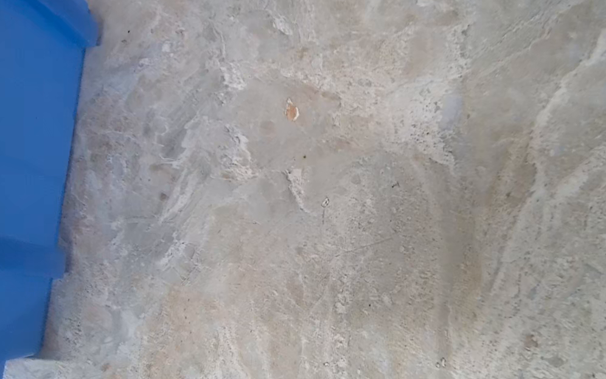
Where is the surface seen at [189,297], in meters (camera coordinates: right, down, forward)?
(-0.060, 0.055, 0.222)

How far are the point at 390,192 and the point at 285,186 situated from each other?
57 mm

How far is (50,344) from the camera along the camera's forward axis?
0.237m

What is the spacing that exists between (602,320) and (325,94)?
170 mm

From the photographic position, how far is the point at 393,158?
210 mm

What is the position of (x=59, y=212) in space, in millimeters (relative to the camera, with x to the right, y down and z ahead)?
(-140, 14, 254)

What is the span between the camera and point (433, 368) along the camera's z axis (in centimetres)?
18.1

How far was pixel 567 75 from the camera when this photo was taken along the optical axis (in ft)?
0.645

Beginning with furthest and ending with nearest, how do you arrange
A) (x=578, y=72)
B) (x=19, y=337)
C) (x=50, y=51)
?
(x=50, y=51) → (x=19, y=337) → (x=578, y=72)

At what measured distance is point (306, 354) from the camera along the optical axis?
198 millimetres

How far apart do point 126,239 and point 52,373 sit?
0.079m

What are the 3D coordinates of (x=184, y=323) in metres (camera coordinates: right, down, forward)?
(-0.062, 0.068, 0.219)

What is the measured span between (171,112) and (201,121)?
0.067 feet

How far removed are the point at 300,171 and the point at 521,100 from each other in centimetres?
11.7

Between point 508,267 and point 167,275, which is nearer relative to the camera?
point 508,267

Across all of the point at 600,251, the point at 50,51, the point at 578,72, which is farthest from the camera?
the point at 50,51

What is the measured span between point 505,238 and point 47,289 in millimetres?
247

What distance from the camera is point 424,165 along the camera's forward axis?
205 mm

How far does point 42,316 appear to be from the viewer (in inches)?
9.33

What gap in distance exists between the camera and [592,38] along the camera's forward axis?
198 millimetres

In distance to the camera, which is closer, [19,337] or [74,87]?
[19,337]

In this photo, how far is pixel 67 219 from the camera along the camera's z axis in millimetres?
253
